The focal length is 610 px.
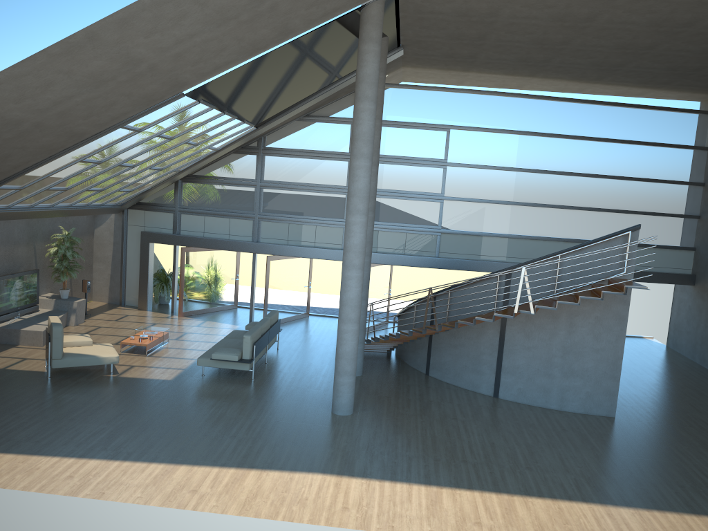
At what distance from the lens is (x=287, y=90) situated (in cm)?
1284

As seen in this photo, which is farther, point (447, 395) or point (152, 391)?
point (447, 395)

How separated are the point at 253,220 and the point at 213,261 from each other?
203cm

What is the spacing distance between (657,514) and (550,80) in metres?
11.5

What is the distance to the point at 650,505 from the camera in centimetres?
814

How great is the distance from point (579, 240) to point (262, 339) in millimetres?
9240

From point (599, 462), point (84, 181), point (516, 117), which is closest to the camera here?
point (599, 462)

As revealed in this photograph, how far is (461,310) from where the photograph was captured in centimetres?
1258

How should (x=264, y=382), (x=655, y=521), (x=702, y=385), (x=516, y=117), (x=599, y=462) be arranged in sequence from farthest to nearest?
1. (x=516, y=117)
2. (x=702, y=385)
3. (x=264, y=382)
4. (x=599, y=462)
5. (x=655, y=521)

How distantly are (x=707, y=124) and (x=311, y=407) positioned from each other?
13496 mm

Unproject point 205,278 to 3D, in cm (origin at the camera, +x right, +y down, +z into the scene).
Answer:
(-432, 37, 1776)

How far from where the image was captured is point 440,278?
2995cm

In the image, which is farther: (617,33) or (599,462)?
(617,33)

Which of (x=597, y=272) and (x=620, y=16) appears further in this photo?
(x=597, y=272)

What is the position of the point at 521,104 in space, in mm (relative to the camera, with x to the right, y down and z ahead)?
(4426, -4262, 16185)

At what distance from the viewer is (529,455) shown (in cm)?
946

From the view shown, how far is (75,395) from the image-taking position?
10556 millimetres

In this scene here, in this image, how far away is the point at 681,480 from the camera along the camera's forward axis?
8.98 meters

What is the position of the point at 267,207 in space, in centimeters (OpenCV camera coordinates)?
(-236, -160, 1679)

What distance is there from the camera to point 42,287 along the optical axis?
1582 cm

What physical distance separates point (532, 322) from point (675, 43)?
602 centimetres

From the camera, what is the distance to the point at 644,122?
54.2ft

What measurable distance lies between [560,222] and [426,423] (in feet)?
27.8
